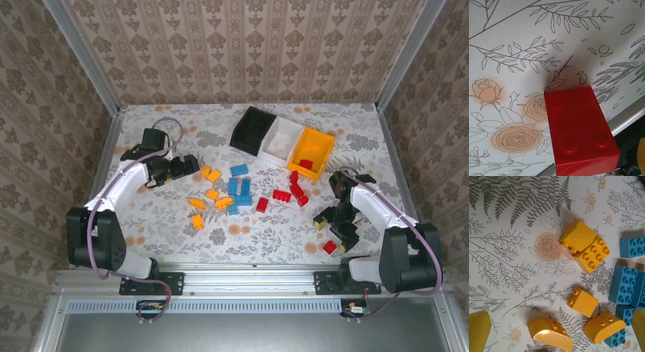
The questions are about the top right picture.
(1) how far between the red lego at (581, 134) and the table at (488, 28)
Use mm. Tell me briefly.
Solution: Roughly 70 mm.
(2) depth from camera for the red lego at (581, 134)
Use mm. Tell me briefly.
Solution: 101 mm from the camera.
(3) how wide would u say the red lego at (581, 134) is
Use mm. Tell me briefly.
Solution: 31 mm, roughly.
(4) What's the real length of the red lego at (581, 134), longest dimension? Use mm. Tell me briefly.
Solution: 51 mm, roughly.
